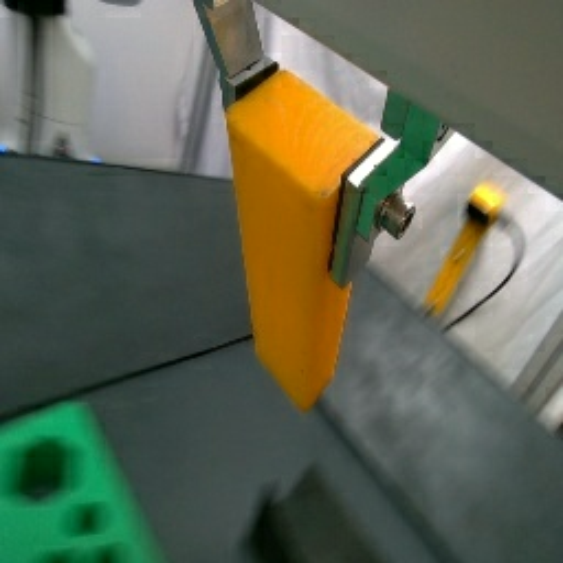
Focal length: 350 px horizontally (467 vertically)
Prompt: How far into the scene is the spot at (172, 328), counting from the camera in metres? Just the number.
Response: 0.495

Prompt: How far back is the spot at (465, 401) relative to the spot at (80, 168), as seen by the camera in metres? Just the number.
Response: 0.096

Prompt: Range to the spot at (205, 91) in metres? Just the number.
Response: 0.985

Prompt: Check whether the distance from the camera to the spot at (166, 412) exceeds 0.26 metres.
Response: yes

Prompt: Now find how far the spot at (172, 328) is from the spot at (80, 168). In metres, please. Just the number.
Response: 0.195

Prompt: Say how far the spot at (465, 401) is from the spot at (471, 535). In metres, please. Just the number.
Response: 0.136

Prompt: Give me the direct distance from the spot at (205, 91) to the spot at (166, 412). In metres, please. Just the number.
Response: 0.771

